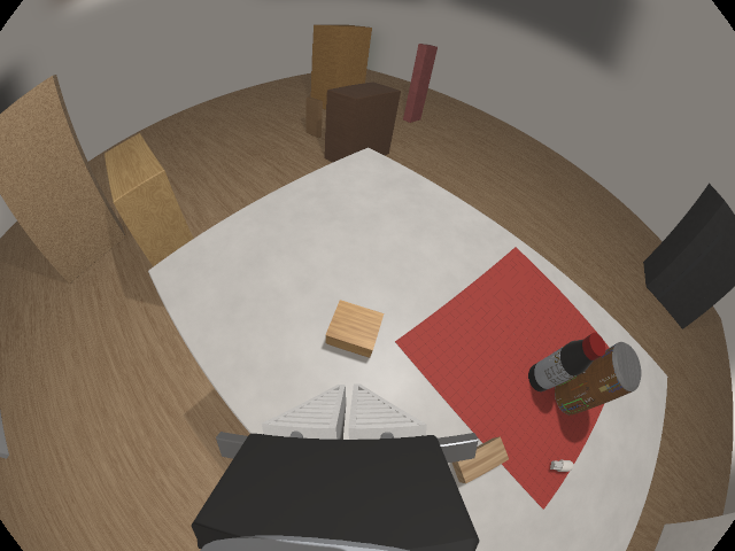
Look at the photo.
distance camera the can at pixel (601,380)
Maybe 22.5 cm.

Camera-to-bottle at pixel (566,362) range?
25.3 cm or so.

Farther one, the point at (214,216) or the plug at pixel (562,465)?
The point at (214,216) lies farther out.

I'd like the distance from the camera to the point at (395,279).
The point at (395,279) sits about 39.5 cm away.

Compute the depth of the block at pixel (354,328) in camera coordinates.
Looks like 31.2 cm.

